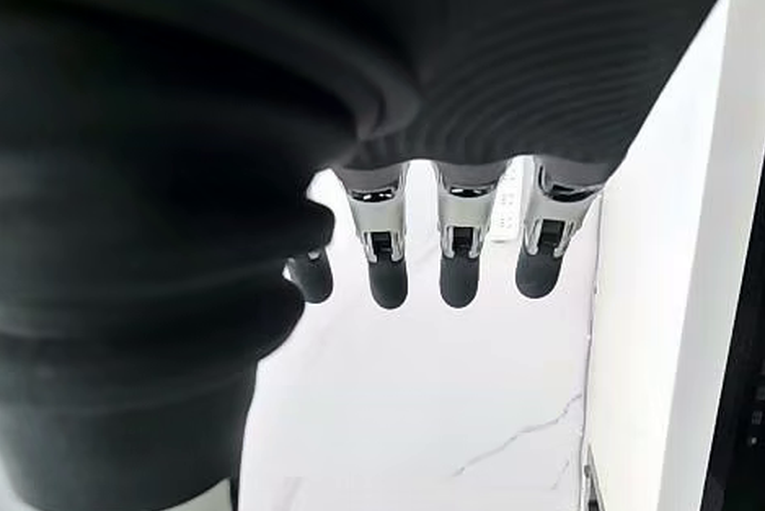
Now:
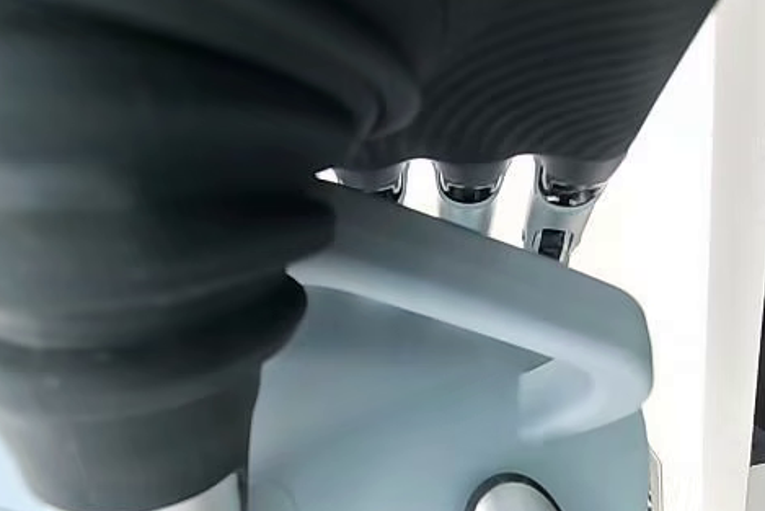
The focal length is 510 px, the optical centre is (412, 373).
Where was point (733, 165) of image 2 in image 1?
[692, 412]
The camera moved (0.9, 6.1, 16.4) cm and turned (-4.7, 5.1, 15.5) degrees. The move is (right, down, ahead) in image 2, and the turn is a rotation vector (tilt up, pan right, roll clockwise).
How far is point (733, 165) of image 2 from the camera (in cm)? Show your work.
Same point in image 1: (692, 412)
Lens distortion: small
Without the rotation = (692, 412) rotated by (4.7, -5.1, -15.5) degrees = (631, 303)
Parallax in y = 303 - 165 = 138 px
Pixels from centre = 303 - 373 = -70 px
Depth = (focal length * move down - pixels from centre * move ahead) / parallax = (510 * 6.1 - (-70) * 16.4) / 138 = (3111 - (-1148)) / 138 = 4259 / 138 = 30.9 cm
